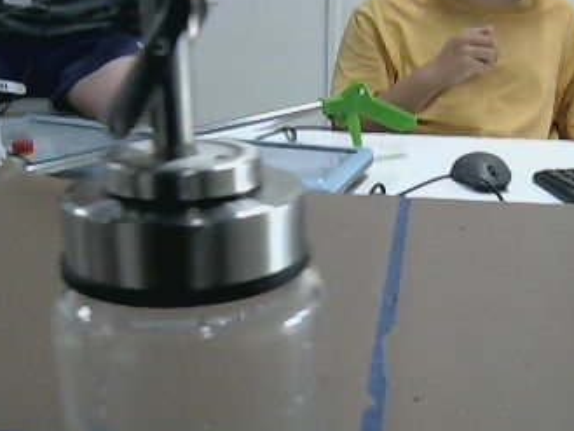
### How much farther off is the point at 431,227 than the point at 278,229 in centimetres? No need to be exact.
48 centimetres, approximately.

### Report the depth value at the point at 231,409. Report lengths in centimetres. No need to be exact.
It's roughly 17 centimetres from the lens.

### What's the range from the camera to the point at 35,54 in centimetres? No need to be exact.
Somewhere near 176 centimetres.

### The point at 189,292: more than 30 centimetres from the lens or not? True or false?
False.

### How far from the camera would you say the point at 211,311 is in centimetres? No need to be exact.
The point at 211,311 sits about 16 centimetres away.

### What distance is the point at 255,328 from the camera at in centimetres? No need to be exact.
16 centimetres, roughly.

